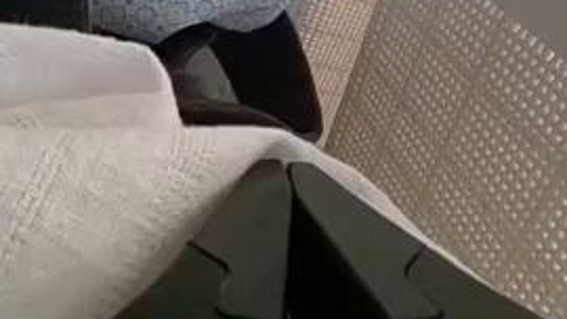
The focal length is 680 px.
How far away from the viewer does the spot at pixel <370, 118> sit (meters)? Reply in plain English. The spot at pixel <370, 118> sits 0.279 meters from the camera.
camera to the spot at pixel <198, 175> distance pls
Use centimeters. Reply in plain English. The estimated depth of the spot at pixel <198, 175> from the camera is 9.4 centimeters.
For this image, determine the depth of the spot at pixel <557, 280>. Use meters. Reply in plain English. The estimated depth of the spot at pixel <557, 280> from the camera is 0.195 meters.
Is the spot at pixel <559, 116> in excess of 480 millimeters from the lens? Nope.
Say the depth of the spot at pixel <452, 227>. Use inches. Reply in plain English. The spot at pixel <452, 227> is at a depth of 9.1 inches.
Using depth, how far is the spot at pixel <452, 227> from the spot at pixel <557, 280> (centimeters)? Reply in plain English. Measured in 3D, the distance from the spot at pixel <452, 227> to the spot at pixel <557, 280> is 4.2 centimeters.
